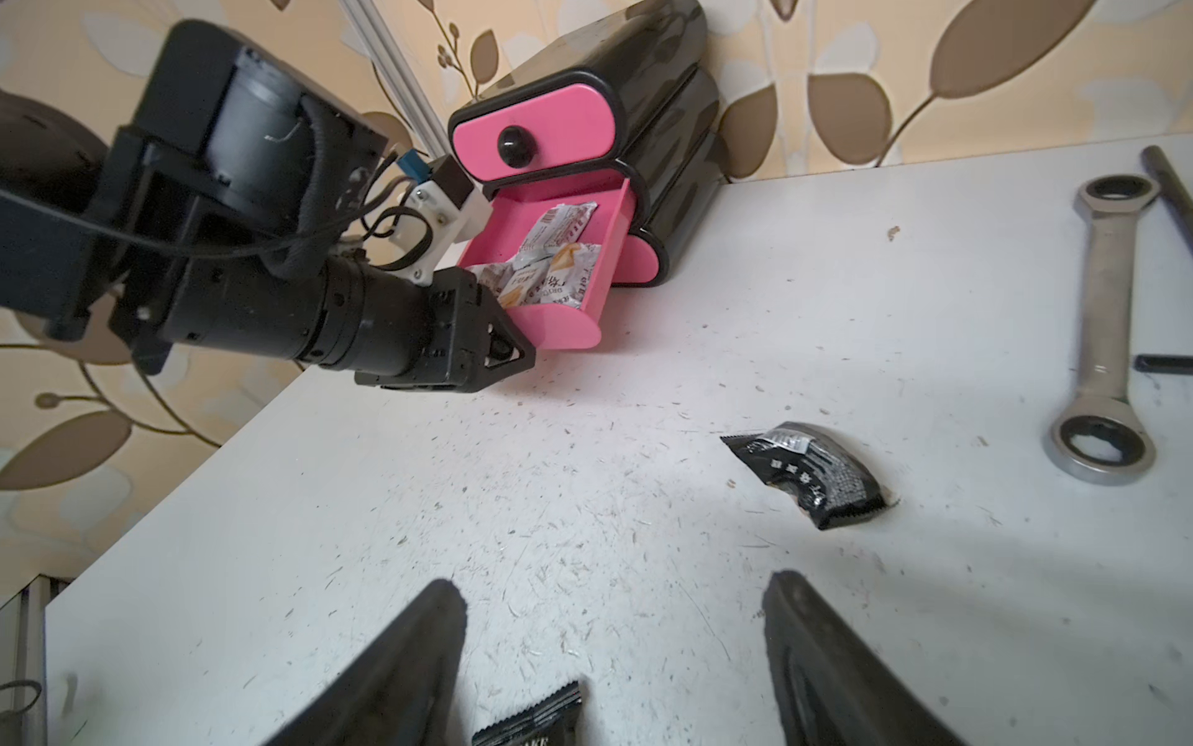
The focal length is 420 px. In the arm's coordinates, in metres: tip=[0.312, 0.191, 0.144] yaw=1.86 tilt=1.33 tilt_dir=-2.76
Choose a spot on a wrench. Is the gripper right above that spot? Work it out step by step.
Wrench: at (1100, 444)
Spot straight below the gripper: (723, 734)
Error right in the image: about 0.200 m
Error up in the image: about 0.091 m
Image right, in the arm's axes = (cos(yaw), sin(yaw)) = (cos(1.86), sin(1.86)) = (-0.285, 0.958)
Image up, in the arm's axes = (-sin(yaw), cos(yaw)) = (-0.958, -0.285)
Move = error right * image right + error up * image up = 0.200 * (-0.285, 0.958) + 0.091 * (-0.958, -0.285) = (-0.144, 0.166) m
Goal = tip + move = (0.312, 0.191) + (-0.144, 0.166) = (0.168, 0.357) m
Distance to move = sqrt((-0.144)^2 + 0.166^2) = 0.220 m
Lined up (within 0.02 m)? 0.220 >= 0.02, so no
